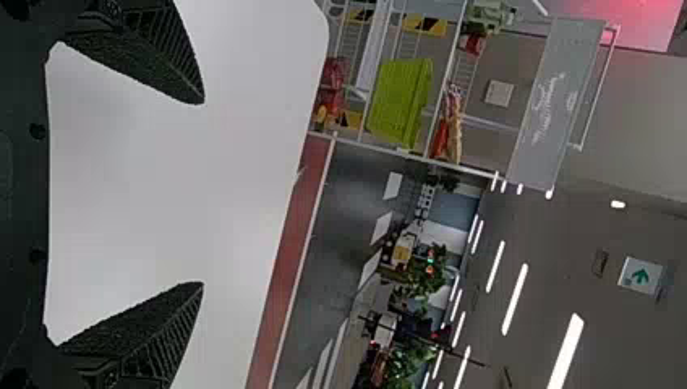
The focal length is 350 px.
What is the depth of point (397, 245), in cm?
869.3
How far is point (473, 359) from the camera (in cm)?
699.4
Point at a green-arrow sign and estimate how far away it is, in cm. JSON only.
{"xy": [640, 276], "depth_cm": 254.4}
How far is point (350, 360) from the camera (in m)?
7.189
